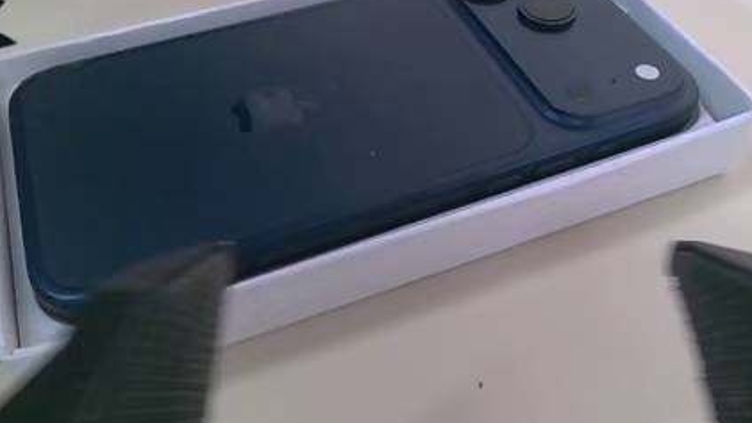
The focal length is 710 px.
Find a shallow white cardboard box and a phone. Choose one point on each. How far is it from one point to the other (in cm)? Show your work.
Shallow white cardboard box: at (388, 261), depth ≈ 16.2 cm
Phone: at (293, 136), depth ≈ 17.4 cm
Gap in the image plane ≈ 3.8 cm
Depth gap = 17.4 − 16.2 = 1.2 cm
Distance = √(gap in the image plane² + depth gap²) = √(3.8² + 1.2²) = 4.0 cm
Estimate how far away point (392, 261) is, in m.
0.16
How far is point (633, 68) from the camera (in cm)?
19.2
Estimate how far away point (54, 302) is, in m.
0.14
